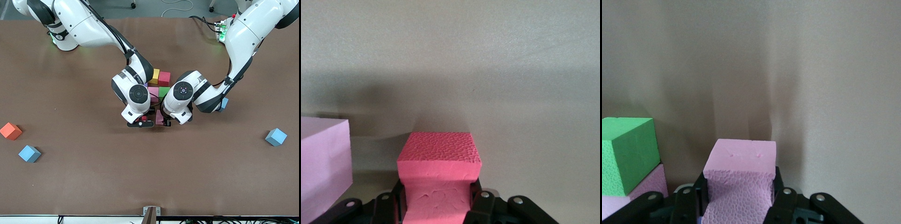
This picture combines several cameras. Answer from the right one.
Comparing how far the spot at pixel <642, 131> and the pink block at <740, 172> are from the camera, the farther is the spot at pixel <642, 131>.
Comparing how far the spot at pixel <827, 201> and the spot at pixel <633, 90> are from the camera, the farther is the spot at pixel <633, 90>.
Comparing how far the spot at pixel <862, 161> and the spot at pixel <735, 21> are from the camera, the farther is the spot at pixel <862, 161>.
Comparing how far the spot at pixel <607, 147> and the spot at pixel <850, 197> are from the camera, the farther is the spot at pixel <850, 197>.
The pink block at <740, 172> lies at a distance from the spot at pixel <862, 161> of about 154 millimeters.
